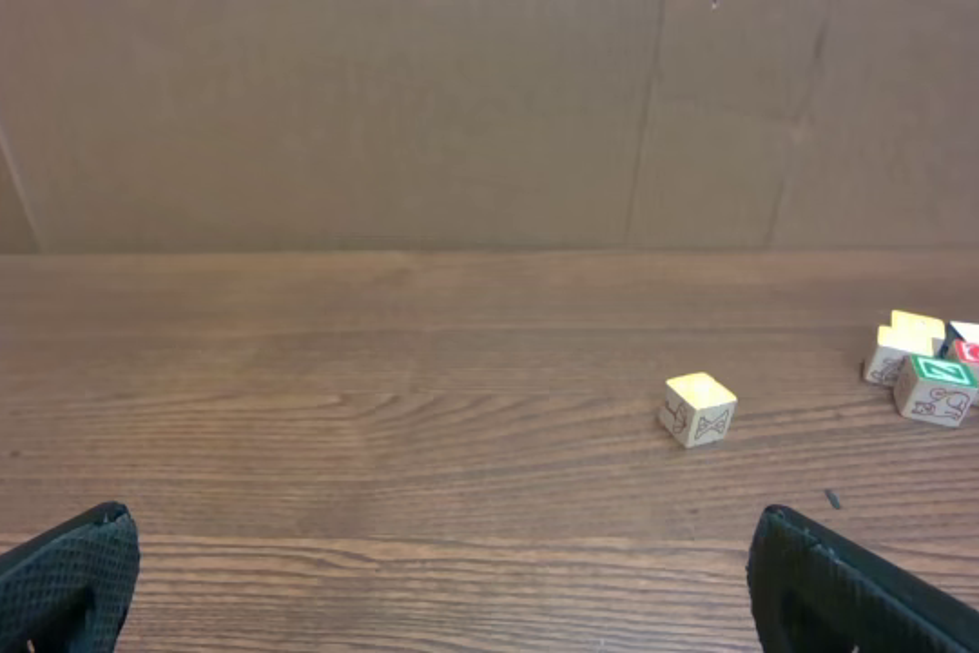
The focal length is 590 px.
Question: If the end effector travels 7.7 inches straight along where it's pointed, does it stop short of the pale yellow block at pixel (898, 343)?
Answer: Yes.

Question: Sideways distance, fingertips to the pale yellow block at pixel (898, 343)?
Answer: 12.1 inches to the right.

